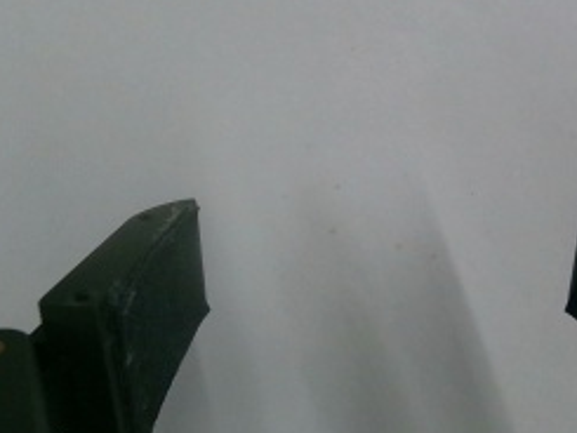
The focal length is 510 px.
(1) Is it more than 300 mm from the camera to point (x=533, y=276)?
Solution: Nope
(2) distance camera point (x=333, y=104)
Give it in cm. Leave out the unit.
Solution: 15.6
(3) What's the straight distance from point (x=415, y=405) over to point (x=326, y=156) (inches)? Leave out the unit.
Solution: 2.9
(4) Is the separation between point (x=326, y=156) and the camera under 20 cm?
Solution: Yep
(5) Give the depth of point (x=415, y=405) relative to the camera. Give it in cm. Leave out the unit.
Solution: 12.8
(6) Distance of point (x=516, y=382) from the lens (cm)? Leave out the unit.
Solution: 12.9
